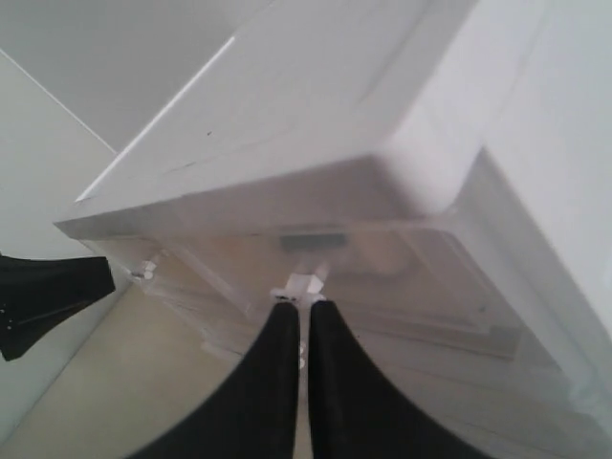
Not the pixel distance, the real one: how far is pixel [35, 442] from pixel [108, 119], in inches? 20.3in
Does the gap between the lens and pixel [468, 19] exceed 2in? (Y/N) Y
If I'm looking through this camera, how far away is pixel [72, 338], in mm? 869mm
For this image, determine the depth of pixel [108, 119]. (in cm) 81.0cm
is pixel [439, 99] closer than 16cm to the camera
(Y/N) Y
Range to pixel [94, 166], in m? 0.910m
